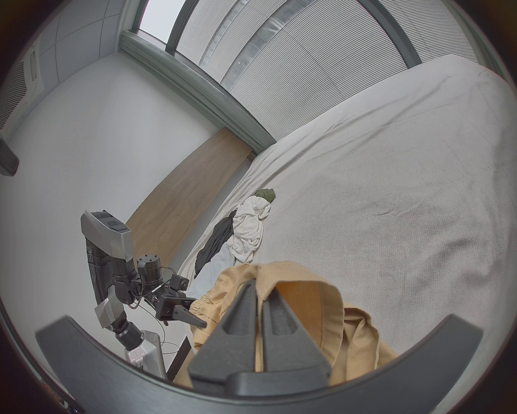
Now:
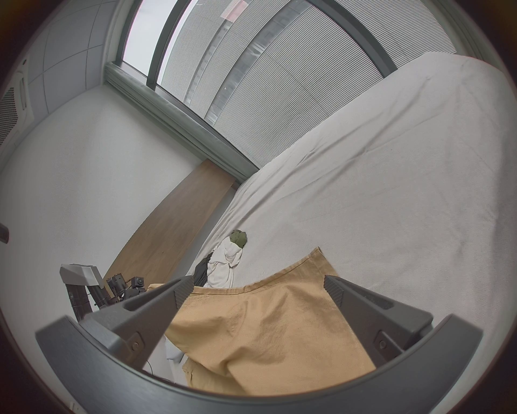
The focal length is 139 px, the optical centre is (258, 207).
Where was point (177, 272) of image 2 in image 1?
[191, 235]
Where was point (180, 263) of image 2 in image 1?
[194, 226]
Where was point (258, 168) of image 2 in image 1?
[275, 140]
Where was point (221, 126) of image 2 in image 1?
[242, 95]
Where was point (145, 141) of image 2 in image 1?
[162, 106]
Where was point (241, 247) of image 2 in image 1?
[270, 201]
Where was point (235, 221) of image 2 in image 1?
[257, 183]
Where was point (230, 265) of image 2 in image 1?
[259, 217]
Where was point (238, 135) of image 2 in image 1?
[259, 105]
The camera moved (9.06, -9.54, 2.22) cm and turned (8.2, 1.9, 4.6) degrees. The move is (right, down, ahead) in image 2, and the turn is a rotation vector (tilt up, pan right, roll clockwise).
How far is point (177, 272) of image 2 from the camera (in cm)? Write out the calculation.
Match in image 1: (191, 235)
Lens distortion: too large to triangulate
Estimated depth ≈ 87.1 cm
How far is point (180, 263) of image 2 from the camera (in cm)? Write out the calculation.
Match in image 1: (194, 226)
Lens distortion: too large to triangulate
Estimated depth ≈ 91.0 cm
